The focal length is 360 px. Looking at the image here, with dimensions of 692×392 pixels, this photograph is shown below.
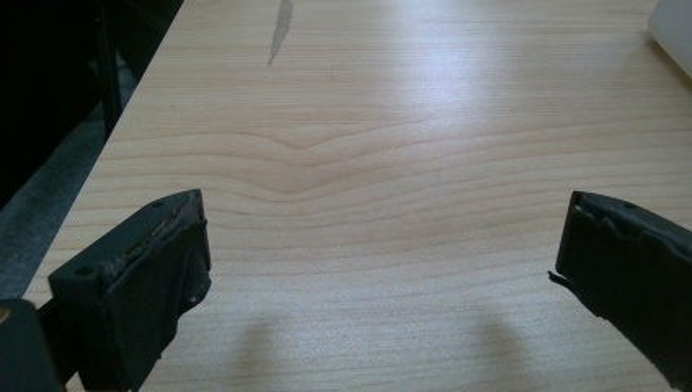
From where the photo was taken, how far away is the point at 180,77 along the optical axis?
20.8cm

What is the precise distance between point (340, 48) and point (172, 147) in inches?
4.65

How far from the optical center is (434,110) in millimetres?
187

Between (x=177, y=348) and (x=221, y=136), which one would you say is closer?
(x=177, y=348)

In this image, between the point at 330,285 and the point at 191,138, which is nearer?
the point at 330,285

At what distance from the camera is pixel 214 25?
24.0 cm

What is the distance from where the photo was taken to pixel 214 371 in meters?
0.112

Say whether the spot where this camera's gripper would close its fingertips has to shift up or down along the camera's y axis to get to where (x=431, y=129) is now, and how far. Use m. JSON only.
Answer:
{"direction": "up", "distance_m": 0.041}

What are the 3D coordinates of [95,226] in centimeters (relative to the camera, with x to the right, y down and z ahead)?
(-10.4, 1.2, 14.6)

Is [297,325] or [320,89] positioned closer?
[297,325]

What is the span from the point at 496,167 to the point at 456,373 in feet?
0.303

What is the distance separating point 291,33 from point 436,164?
14.0cm

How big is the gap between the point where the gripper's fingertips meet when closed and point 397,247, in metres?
0.029

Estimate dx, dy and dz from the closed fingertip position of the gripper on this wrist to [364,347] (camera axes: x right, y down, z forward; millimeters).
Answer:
(-3, 42, 3)

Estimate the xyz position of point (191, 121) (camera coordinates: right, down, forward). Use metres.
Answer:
(-0.081, -0.039, 0.185)

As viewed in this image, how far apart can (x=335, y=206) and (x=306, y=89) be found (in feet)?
0.274

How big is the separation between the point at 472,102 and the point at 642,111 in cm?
8.6

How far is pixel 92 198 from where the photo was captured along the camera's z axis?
0.155 meters

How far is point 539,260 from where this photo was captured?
0.133 m

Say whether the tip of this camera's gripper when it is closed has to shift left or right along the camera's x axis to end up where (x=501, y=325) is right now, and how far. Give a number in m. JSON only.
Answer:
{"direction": "right", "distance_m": 0.043}

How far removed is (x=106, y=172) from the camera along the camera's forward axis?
0.537 feet

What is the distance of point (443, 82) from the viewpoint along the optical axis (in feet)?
0.658

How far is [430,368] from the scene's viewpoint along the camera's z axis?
0.365 feet

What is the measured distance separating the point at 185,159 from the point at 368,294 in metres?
0.108

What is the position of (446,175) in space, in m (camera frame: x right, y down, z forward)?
(0.045, -0.009, 0.159)
